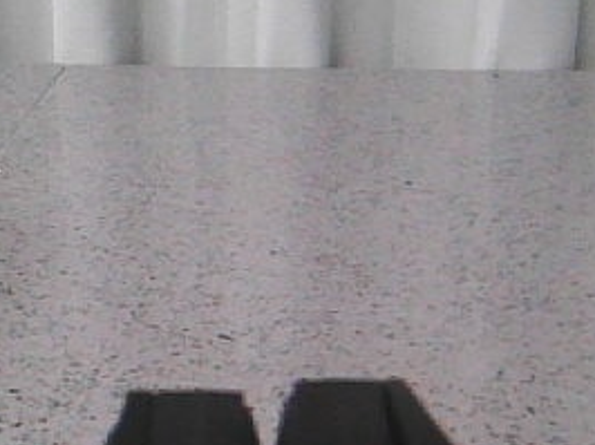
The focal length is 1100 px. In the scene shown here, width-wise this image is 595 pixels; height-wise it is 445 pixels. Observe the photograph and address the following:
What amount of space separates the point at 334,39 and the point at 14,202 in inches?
12.26

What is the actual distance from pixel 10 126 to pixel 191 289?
221 mm

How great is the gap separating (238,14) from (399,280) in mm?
341

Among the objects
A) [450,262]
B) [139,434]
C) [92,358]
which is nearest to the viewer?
[139,434]

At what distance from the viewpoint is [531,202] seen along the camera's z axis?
51.0cm

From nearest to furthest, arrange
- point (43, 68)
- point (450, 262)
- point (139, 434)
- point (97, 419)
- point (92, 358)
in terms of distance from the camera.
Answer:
1. point (139, 434)
2. point (97, 419)
3. point (92, 358)
4. point (450, 262)
5. point (43, 68)

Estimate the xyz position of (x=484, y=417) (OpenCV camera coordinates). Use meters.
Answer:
(0.058, 0.060, 0.350)

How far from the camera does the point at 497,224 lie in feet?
1.60

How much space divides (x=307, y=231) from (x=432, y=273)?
0.204 feet

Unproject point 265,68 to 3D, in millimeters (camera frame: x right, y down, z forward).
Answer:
(-21, -102, 720)

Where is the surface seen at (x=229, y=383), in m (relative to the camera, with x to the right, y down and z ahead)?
(-0.022, 0.052, 0.361)

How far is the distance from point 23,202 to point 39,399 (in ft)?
0.53

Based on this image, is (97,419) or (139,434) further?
(97,419)

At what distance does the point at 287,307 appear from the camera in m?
0.41

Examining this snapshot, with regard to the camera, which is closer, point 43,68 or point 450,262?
point 450,262

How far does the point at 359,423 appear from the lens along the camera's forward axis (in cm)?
10.0

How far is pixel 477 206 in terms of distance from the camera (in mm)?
506

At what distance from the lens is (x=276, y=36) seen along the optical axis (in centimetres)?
72.2

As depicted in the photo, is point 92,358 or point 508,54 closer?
point 92,358

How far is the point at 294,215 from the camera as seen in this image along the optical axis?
19.24 inches

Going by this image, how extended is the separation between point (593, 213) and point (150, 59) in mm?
351

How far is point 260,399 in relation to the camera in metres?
0.35

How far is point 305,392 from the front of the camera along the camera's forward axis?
4.17 inches
